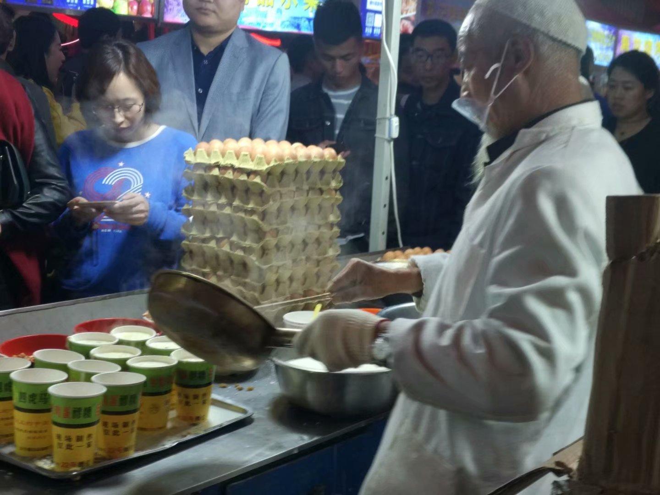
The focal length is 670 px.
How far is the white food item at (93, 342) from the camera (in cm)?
165.4
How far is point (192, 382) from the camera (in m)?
1.562
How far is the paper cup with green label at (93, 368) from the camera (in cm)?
145.6
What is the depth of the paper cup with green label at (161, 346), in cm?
167.1
